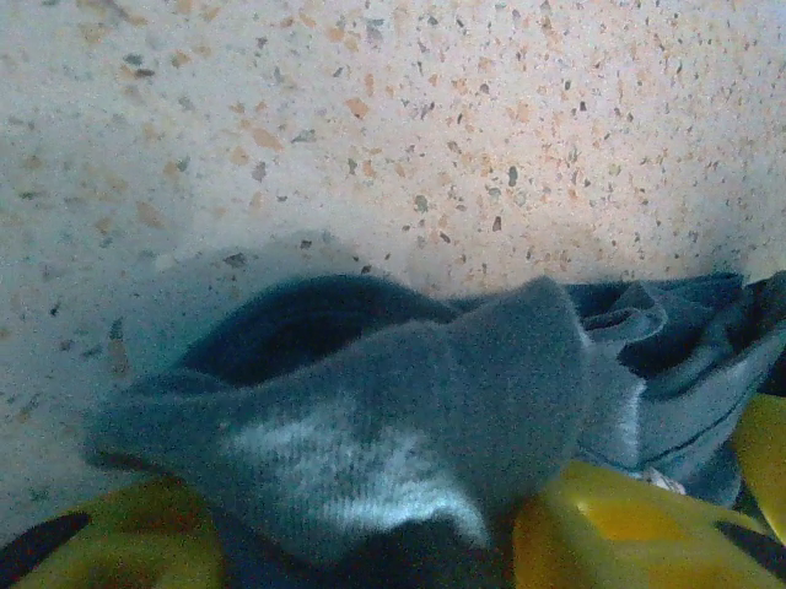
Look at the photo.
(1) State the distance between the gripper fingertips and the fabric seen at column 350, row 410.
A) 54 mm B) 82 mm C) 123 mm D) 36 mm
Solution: D
